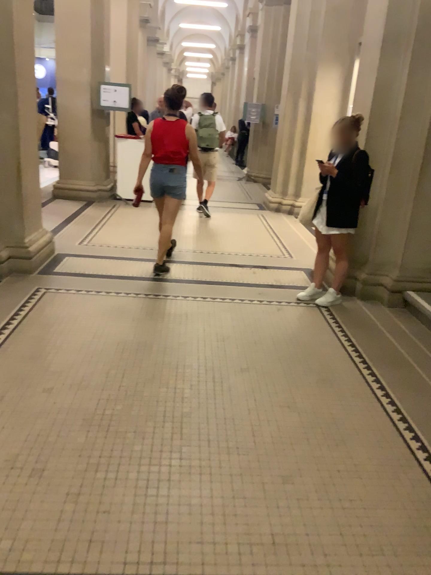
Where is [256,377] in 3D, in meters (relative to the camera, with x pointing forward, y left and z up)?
(2.86, -0.25, -0.57)

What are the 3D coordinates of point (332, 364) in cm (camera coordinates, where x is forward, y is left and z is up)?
(310, -76, -53)

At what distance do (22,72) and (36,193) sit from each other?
3.32ft

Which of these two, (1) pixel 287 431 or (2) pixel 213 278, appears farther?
(2) pixel 213 278

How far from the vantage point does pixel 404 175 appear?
4.02 m

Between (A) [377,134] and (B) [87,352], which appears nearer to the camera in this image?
(B) [87,352]

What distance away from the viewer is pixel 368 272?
4414 millimetres

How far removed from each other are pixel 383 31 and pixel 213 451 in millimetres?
3602

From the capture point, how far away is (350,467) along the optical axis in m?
2.15

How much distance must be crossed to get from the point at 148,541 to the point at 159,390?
989 millimetres

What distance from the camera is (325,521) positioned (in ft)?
6.05

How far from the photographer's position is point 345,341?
344cm

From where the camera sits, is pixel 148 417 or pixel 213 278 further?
pixel 213 278

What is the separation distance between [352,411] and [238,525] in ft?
3.44

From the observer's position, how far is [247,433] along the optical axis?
7.68ft

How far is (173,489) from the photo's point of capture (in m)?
1.95

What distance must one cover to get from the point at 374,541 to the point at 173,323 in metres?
2.07

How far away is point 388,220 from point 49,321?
2920 mm

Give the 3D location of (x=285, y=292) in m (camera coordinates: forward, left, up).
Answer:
(4.33, -0.63, -0.10)

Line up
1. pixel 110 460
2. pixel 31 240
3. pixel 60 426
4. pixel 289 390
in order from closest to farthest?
pixel 110 460 → pixel 60 426 → pixel 289 390 → pixel 31 240

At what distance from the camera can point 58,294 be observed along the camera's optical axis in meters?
3.92

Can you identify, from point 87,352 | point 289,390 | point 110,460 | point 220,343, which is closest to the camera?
point 110,460

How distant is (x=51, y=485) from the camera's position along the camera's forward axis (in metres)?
1.92
